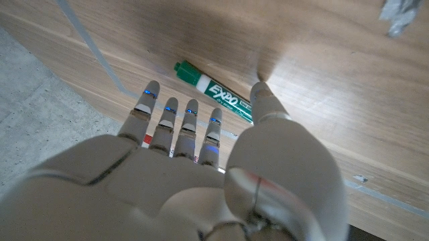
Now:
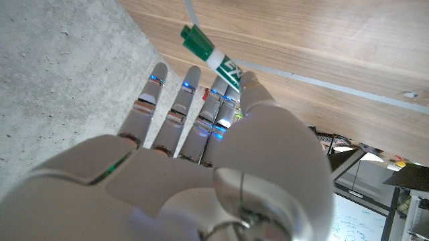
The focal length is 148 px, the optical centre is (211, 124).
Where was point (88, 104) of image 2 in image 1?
out of view
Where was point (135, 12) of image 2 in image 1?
out of view
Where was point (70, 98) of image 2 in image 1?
out of view
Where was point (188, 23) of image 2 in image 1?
[81, 43]
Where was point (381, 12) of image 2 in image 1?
[351, 85]
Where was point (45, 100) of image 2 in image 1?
out of view
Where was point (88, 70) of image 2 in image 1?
out of view
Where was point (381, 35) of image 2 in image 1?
[344, 114]
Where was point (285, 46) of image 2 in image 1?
hidden
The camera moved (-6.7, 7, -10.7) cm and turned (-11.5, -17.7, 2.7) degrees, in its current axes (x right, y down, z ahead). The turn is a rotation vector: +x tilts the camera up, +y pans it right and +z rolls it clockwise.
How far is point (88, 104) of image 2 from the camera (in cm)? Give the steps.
Same point in image 1: out of view, so can't triangulate
Estimated depth ≈ 40.2 cm
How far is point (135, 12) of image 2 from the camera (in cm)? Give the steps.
Same point in image 1: out of view, so can't triangulate
Estimated depth ≈ 38.7 cm
